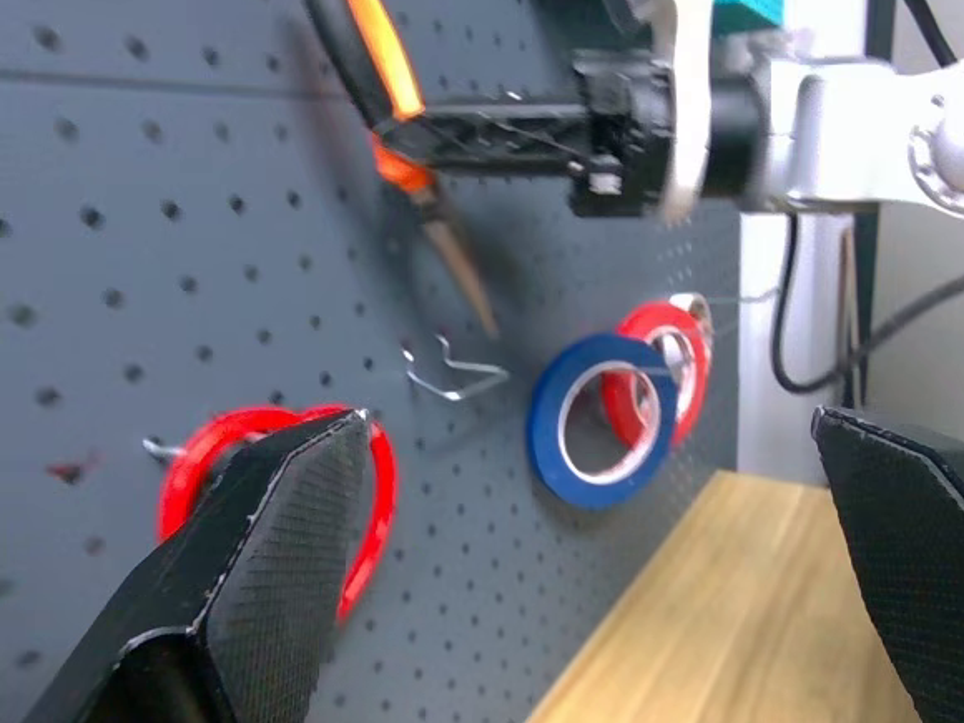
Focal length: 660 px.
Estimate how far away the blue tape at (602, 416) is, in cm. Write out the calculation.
Actual size: about 11.2 cm
Edge pixels: (580, 505), (622, 338)
Size in the image = sqrt((622 - 580)^2 + (505 - 338)^2) = 172 px
Distance = focal length * actual size / size in the image = 660 * 11.2 / 172 = 43.0 cm
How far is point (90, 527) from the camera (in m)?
0.20
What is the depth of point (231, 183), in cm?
22.8
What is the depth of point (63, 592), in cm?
20.0
